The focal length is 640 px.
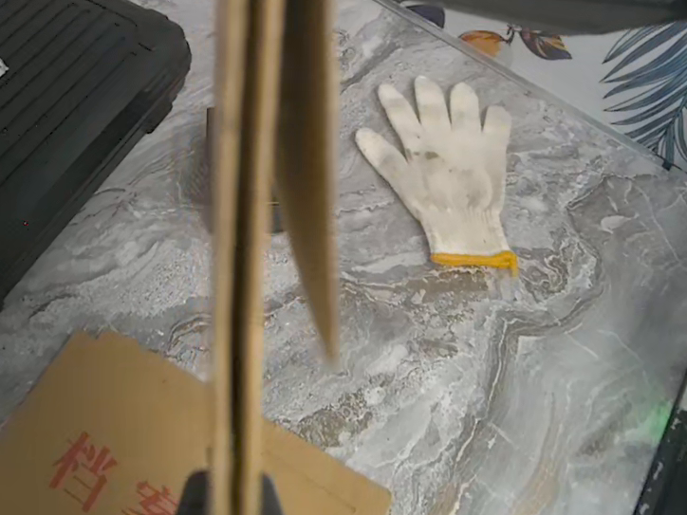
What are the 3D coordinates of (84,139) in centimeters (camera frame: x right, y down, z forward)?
(-20.9, -8.8, 47.8)

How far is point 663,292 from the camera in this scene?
61.8 cm

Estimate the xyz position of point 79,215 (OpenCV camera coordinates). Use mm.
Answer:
(-231, -34, 525)

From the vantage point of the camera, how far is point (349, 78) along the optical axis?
0.676 metres

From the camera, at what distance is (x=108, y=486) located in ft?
1.437

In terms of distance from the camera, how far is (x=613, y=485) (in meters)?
0.524

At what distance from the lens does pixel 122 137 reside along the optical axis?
0.519 meters

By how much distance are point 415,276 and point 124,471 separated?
27.6 centimetres

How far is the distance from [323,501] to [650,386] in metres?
0.278

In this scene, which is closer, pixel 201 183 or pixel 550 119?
pixel 201 183

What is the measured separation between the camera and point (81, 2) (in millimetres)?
546

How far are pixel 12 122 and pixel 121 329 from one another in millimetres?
179

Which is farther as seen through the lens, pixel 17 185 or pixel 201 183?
pixel 201 183

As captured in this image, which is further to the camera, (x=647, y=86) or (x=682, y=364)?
(x=647, y=86)

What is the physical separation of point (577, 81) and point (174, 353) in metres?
0.532

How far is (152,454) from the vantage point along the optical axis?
45.4 centimetres

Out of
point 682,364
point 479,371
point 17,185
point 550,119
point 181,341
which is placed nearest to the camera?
point 17,185

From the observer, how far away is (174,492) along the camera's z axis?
447 millimetres

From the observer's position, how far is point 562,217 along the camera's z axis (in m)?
0.637

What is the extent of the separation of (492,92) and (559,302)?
0.230 meters

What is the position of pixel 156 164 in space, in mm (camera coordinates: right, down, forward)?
(-176, -82, 566)

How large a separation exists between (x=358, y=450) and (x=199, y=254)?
188 mm

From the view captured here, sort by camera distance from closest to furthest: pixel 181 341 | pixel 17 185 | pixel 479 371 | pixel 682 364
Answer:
pixel 17 185, pixel 181 341, pixel 479 371, pixel 682 364
